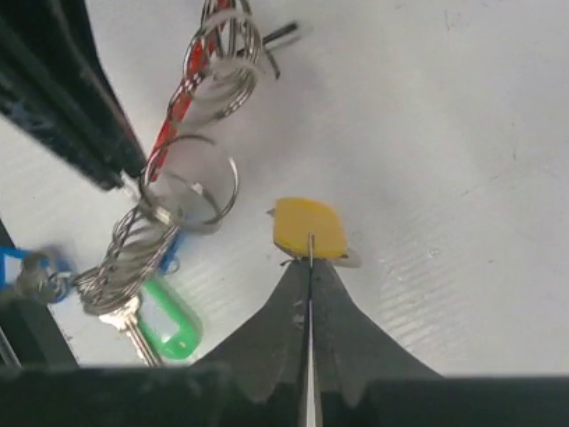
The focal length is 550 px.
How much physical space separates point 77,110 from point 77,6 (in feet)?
0.069

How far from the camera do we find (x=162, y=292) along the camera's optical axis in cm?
25.6

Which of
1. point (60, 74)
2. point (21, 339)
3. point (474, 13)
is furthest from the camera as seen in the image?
point (21, 339)

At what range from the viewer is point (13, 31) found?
100 millimetres

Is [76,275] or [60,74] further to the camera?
[76,275]

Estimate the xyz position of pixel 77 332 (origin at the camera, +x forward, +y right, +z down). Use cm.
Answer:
(26.0, -9.7, 5.6)

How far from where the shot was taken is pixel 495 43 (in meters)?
0.240

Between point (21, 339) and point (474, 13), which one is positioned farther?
point (21, 339)

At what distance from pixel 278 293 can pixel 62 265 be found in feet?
0.574

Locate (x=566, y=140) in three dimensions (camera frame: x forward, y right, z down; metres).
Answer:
(0.238, 0.128, -0.033)

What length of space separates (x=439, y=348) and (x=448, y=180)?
0.077 meters

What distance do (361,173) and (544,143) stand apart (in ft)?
0.275

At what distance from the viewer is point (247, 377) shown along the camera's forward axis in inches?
2.94

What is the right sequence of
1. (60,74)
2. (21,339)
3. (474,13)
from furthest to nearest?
1. (21,339)
2. (474,13)
3. (60,74)

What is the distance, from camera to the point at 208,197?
24.5 centimetres

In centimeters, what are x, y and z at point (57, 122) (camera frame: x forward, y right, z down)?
(11.6, -4.7, -1.9)

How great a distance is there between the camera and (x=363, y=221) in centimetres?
24.7

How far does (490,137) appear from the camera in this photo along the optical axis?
0.791 ft

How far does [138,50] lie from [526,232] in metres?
0.196

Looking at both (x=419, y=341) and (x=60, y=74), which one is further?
(x=419, y=341)

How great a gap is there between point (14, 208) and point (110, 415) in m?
0.256

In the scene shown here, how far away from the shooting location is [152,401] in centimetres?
3.3

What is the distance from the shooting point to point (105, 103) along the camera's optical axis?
4.70 inches
